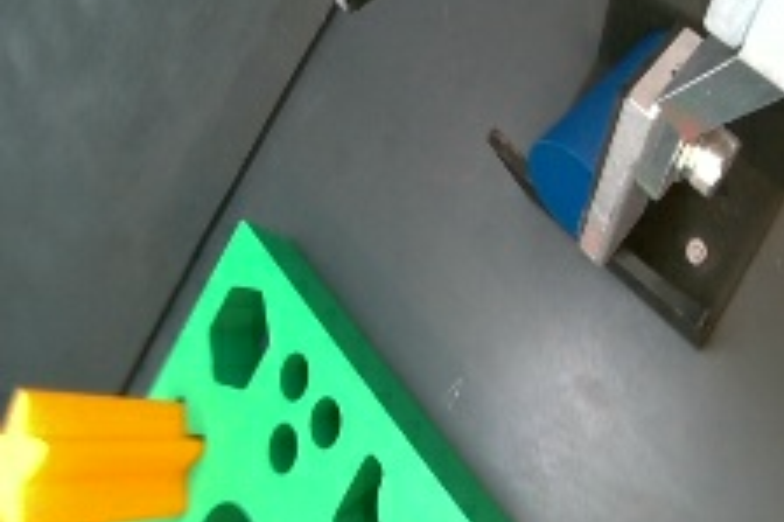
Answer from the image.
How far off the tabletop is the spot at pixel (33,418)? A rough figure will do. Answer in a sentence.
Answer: Relative to the tabletop, the height of the spot at pixel (33,418) is 14cm.
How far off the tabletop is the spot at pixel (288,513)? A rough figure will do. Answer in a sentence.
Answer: Measured up from the tabletop, the spot at pixel (288,513) is at 5cm.
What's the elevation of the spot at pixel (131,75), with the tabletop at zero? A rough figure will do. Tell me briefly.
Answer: The spot at pixel (131,75) is 8cm above the tabletop.
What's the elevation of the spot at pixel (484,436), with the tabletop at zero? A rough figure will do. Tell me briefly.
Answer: The spot at pixel (484,436) is 0cm above the tabletop.
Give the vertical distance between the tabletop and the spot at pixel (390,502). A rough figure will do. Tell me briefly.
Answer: The spot at pixel (390,502) is 5cm above the tabletop.
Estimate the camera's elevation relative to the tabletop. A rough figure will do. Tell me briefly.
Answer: The lens's height over the tabletop is 32cm.
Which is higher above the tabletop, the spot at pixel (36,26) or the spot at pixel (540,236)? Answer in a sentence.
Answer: Of the spot at pixel (36,26) and the spot at pixel (540,236), the spot at pixel (36,26) is higher.
